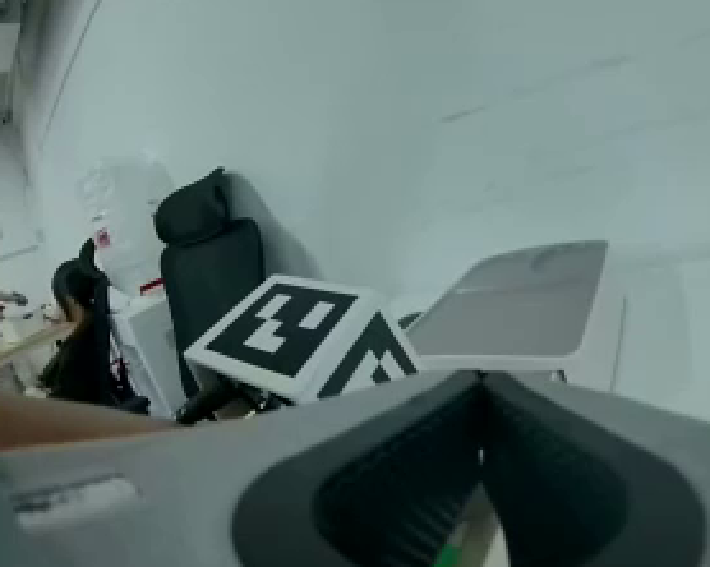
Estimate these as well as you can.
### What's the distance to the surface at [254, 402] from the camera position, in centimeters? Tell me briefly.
From the lens, the surface at [254, 402] is about 17.9 cm away.

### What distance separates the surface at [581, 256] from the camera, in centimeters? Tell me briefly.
From the lens, the surface at [581, 256] is about 41.4 cm away.

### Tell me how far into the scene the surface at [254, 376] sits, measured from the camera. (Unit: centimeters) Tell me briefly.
Looking through the camera, the surface at [254, 376] is about 16.6 cm away.

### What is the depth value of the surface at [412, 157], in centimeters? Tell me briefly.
In camera coordinates, the surface at [412, 157] has a depth of 67.6 cm.

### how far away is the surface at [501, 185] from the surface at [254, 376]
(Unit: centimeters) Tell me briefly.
The real-world distance between the surface at [254, 376] and the surface at [501, 185] is approximately 53.6 cm.

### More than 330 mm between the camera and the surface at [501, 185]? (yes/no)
yes

